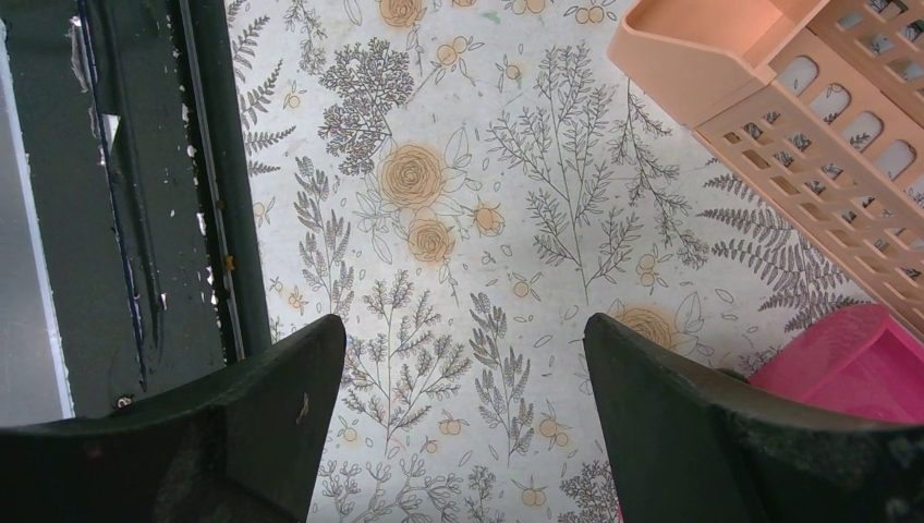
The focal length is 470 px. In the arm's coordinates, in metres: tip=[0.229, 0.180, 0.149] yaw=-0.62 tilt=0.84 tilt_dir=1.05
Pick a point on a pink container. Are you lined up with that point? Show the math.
Pink container: at (851, 343)
Where the gripper would land if lowered straight down: (492, 286)
Error right in the image ≈ 0.182 m
Error up in the image ≈ -0.024 m
Image right, in the arm's axes = (cos(yaw), sin(yaw)) = (cos(-0.62), sin(-0.62)) = (0.814, -0.581)
Image up, in the arm's axes = (-sin(yaw), cos(yaw)) = (0.581, 0.814)
Move = error right × image right + error up × image up = 0.182 × (0.814, -0.581) + (-0.024) × (0.581, 0.814) = (0.134, -0.125) m
Goal = tip + move = (0.229, 0.180) + (0.134, -0.125) = (0.363, 0.055) m
Distance to move = √(0.134² + (-0.125)²) = 0.183 m
Lined up (within 0.02 m)? 0.183 ≥ 0.02, so no
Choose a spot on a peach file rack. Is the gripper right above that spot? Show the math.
Peach file rack: at (775, 124)
Where the gripper would land if lowered straight down: (492, 286)
Error right in the image ≈ 0.132 m
Error up in the image ≈ 0.080 m
Image right, in the arm's axes = (cos(yaw), sin(yaw)) = (cos(-0.62), sin(-0.62)) = (0.814, -0.581)
Image up, in the arm's axes = (-sin(yaw), cos(yaw)) = (0.581, 0.814)
Move = error right × image right + error up × image up = 0.132 × (0.814, -0.581) + 0.080 × (0.581, 0.814) = (0.154, -0.012) m
Goal = tip + move = (0.229, 0.180) + (0.154, -0.012) = (0.383, 0.168) m
Distance to move = √(0.154² + (-0.012)²) = 0.154 m
Lined up (within 0.02 m)? 0.154 ≥ 0.02, so no
